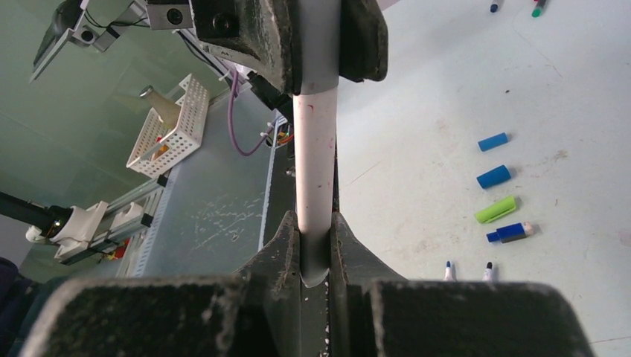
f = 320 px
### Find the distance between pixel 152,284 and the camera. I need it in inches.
Roughly 1.4in

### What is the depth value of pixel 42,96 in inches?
Roughly 51.8in

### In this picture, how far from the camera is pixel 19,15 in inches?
Roughly 44.2in

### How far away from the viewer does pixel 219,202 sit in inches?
Roughly 25.6in

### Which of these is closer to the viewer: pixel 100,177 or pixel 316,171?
Pixel 316,171

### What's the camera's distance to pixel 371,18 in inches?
Roughly 2.7in

